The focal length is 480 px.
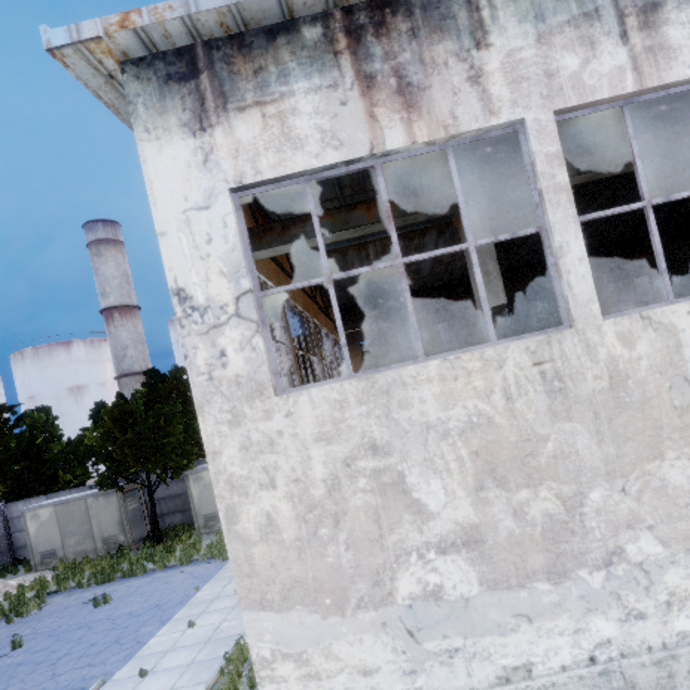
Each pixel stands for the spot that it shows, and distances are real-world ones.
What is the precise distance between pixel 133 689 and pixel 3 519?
25.6 m

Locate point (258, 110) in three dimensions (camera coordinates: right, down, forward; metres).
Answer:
(-1.04, -2.87, 6.29)

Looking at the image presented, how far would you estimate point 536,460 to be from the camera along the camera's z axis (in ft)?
17.9

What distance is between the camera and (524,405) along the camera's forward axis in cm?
554

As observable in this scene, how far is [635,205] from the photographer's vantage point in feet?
18.9

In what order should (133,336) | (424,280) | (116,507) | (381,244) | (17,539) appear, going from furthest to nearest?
1. (133,336)
2. (17,539)
3. (116,507)
4. (424,280)
5. (381,244)

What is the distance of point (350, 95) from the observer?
6.17 m

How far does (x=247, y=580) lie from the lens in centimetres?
573

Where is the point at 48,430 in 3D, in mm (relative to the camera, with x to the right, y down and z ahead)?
(-21325, 6395, 36355)

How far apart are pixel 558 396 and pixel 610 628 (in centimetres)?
285

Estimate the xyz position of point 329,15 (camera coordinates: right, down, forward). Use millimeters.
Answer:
(-154, -4041, 6298)

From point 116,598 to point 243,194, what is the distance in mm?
17449

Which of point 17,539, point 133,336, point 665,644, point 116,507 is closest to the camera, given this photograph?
point 665,644

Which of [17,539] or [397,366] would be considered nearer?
[397,366]

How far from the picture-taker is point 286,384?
10.0 meters

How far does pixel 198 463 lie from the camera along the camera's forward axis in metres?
29.5

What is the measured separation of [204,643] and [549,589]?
1000cm

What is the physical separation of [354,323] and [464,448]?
15983mm

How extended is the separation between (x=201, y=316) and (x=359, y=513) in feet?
10.2

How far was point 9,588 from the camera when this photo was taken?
2258 centimetres

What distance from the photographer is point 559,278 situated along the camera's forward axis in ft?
18.9

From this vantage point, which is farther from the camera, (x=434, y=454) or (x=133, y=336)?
(x=133, y=336)

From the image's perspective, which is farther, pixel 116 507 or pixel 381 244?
pixel 116 507
